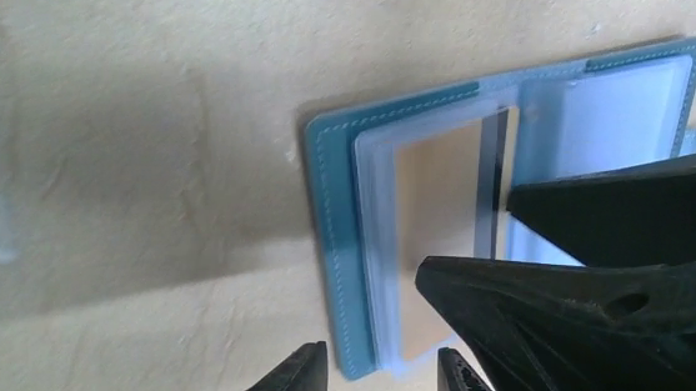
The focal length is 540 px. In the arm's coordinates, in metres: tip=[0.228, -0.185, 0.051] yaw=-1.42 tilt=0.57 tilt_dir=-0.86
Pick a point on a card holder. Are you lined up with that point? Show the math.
Card holder: pixel (421, 158)
Going straight down, the gripper lands at: (323, 281)
Error right in the picture ≈ 0.036 m
Error up in the picture ≈ 0.038 m
Picture right, in the arm's axes = (cos(yaw), sin(yaw)) = (cos(-1.42), sin(-1.42)) = (0.150, -0.989)
Picture up, in the arm's axes = (-sin(yaw), cos(yaw)) = (0.989, 0.150)
Move = error right · picture right + error up · picture up = 0.036 · (0.150, -0.989) + 0.038 · (0.989, 0.150) = (0.043, -0.030) m
Target = tip + move = (0.228, -0.185) + (0.043, -0.030) = (0.271, -0.215) m
Distance to move = √(0.043² + (-0.030)²) = 0.052 m
Lined up (within 0.02 m)? 0.052 ≥ 0.02, so no
